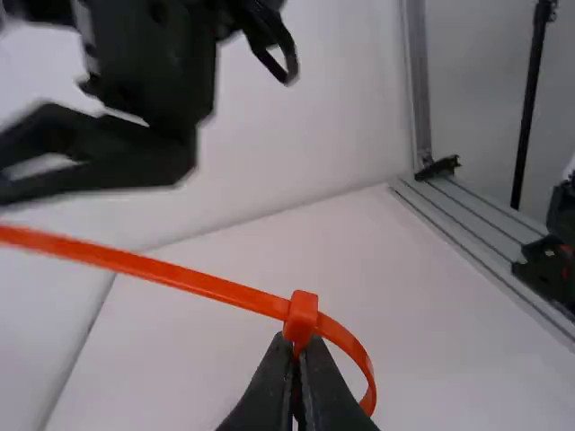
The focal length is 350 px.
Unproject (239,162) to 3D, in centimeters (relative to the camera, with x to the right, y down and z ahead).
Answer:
(-13.1, -13.2, 82.8)

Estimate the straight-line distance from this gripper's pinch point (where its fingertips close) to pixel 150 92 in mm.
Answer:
112

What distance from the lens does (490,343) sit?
0.433m

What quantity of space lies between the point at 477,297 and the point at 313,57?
1.875ft

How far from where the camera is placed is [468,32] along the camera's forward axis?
2.559ft

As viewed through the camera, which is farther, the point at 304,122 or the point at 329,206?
the point at 329,206

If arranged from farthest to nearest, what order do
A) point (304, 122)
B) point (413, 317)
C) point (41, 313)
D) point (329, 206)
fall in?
point (329, 206), point (304, 122), point (41, 313), point (413, 317)

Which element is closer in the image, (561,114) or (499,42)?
(499,42)

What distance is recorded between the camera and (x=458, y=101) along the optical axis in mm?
844

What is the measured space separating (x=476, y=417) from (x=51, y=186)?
42.7cm

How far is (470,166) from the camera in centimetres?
92.0

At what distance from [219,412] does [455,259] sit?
43.2 centimetres

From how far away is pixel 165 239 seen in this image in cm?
88.0

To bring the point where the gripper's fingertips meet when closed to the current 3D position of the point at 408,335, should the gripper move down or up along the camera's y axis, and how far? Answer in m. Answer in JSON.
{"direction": "down", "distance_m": 0.123}

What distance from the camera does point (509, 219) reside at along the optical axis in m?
0.588

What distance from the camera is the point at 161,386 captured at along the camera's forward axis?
1.603 feet

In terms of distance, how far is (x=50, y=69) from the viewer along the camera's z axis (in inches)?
26.63

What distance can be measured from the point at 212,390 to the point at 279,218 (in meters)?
0.468

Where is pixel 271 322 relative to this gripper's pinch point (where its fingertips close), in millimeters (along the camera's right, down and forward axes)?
(-37, 129, 458)

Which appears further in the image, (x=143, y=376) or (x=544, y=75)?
(x=544, y=75)

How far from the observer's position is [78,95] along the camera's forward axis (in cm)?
70.3

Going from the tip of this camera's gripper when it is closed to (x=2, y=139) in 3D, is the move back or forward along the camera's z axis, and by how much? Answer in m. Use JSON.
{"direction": "forward", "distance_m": 0.026}

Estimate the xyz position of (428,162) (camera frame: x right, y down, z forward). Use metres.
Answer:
(0.330, -0.139, 0.869)

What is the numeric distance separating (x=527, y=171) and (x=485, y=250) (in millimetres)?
564

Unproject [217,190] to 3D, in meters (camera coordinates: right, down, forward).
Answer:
(-0.187, -0.068, 0.848)

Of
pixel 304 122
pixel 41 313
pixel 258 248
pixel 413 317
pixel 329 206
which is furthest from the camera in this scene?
pixel 329 206

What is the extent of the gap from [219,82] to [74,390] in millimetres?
615
